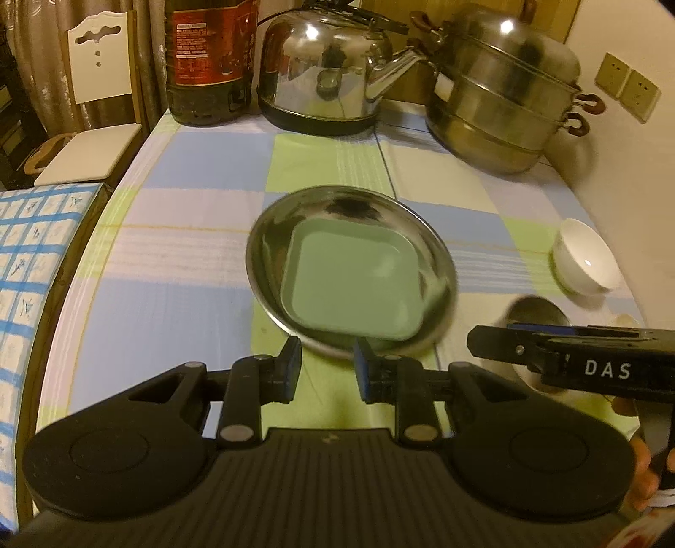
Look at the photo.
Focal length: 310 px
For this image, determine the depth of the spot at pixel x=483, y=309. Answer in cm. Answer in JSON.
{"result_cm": 32.8}
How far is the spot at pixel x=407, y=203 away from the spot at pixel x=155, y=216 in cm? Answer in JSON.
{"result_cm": 33.0}
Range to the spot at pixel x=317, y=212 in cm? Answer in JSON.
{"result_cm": 35.3}
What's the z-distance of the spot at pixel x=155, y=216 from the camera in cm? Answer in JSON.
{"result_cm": 34.2}
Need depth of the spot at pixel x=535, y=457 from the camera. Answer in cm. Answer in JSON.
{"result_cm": 4.4}
